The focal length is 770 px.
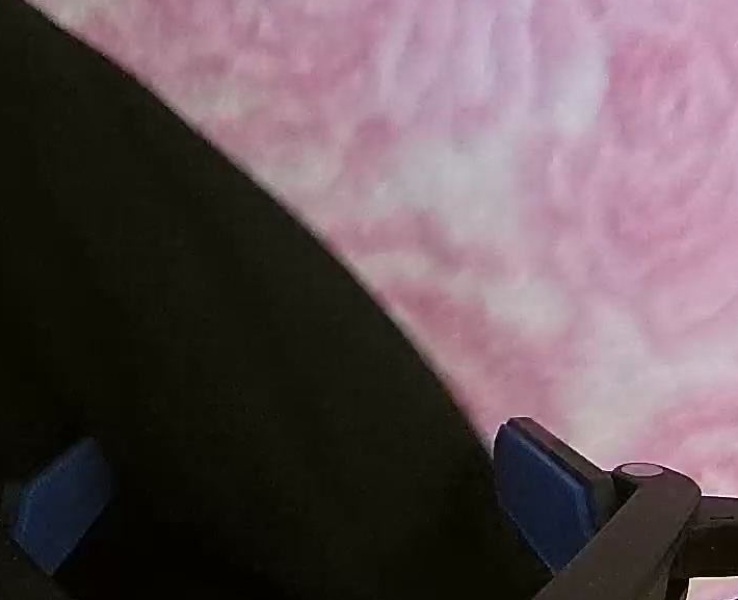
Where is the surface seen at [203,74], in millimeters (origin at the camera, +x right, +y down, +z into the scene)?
(-40, -55, 180)

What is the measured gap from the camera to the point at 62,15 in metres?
0.172

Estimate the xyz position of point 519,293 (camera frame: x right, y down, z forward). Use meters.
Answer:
(0.039, -0.001, 0.202)

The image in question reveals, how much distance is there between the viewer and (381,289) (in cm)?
18.8

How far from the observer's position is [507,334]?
0.199 metres

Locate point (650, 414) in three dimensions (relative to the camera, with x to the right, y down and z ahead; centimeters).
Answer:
(8.2, 3.4, 21.4)

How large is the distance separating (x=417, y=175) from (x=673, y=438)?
10.9cm

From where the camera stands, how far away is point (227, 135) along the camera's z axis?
0.590ft

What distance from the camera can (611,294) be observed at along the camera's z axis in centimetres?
21.2

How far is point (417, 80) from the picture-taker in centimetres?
19.7

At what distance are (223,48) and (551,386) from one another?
121 mm

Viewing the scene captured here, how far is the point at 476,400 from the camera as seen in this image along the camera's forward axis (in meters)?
0.195

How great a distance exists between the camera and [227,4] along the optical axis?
7.23 inches

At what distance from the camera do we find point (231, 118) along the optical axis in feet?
0.594
